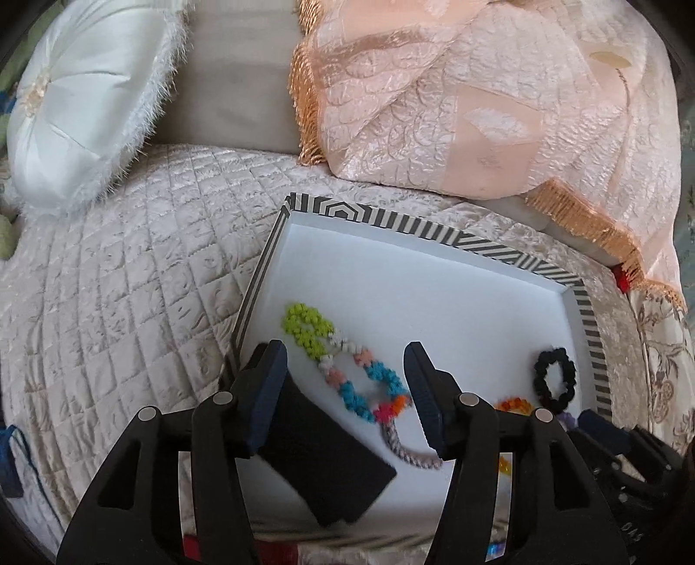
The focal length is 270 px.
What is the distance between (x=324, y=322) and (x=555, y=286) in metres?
0.267

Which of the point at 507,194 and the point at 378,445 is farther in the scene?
the point at 507,194

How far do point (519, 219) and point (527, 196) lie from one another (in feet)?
0.158

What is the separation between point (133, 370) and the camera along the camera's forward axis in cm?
14.3

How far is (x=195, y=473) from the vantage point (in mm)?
45

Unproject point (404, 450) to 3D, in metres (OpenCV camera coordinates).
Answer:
(0.038, 0.105, 0.144)

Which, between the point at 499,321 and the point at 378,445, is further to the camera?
the point at 499,321

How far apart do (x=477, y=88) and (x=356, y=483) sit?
1.154 feet

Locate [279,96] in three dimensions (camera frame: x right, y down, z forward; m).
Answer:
(-0.081, -0.236, 0.268)

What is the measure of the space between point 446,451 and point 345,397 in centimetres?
9.8

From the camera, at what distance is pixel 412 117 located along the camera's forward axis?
0.240m

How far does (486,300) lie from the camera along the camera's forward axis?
0.219 meters

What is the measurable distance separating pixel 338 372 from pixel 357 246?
0.108 m

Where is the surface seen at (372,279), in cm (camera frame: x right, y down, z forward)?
(2.3, -0.4, 20.9)

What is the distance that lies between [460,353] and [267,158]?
31.0cm

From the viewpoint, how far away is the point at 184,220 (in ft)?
0.730

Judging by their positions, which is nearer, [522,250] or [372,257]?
[372,257]

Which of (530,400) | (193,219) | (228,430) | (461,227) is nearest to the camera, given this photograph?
(228,430)

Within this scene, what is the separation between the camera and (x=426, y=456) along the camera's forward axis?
5.62 inches

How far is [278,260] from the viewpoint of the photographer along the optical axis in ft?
0.668

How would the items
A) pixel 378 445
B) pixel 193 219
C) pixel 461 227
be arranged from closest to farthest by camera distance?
pixel 378 445
pixel 193 219
pixel 461 227

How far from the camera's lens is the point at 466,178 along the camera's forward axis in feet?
0.864

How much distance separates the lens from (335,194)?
0.886 feet
